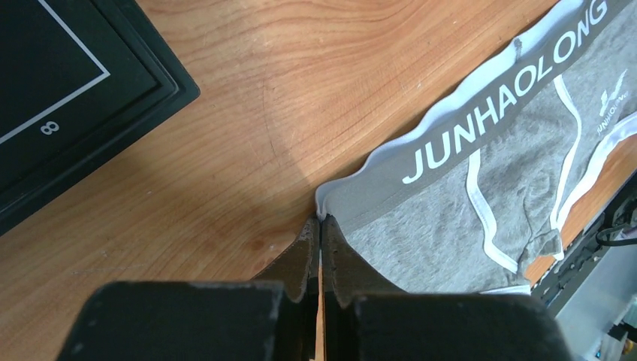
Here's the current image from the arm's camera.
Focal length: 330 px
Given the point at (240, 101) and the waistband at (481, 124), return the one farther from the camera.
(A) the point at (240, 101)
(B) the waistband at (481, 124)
B
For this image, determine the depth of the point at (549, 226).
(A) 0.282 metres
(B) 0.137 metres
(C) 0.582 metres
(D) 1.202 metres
A
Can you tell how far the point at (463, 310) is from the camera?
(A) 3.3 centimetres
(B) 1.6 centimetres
A
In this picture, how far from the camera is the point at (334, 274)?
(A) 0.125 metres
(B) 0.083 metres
B
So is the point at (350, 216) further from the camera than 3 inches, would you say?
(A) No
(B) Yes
B
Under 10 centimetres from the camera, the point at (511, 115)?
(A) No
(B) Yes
A
